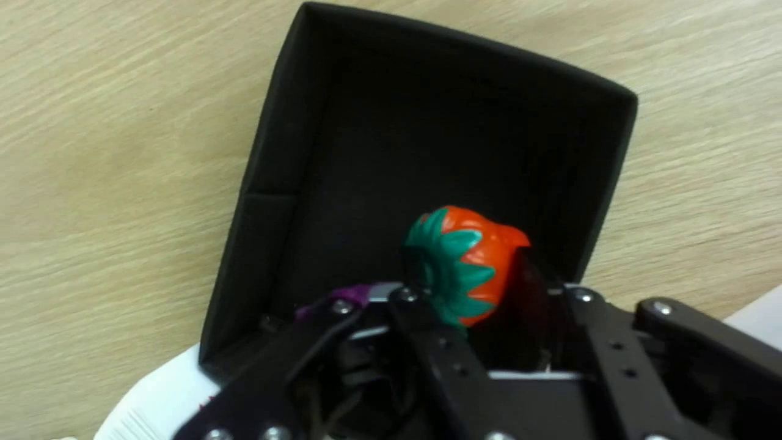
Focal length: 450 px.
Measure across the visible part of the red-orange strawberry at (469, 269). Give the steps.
Actual size ≈ 4.2 cm
Endpoints: (406, 237), (506, 288)
Apparent size = √((506 − 406)² + (288 − 237)²) = 112 px
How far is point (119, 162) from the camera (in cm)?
26.2
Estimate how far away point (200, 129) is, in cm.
25.3
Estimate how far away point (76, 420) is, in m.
0.286
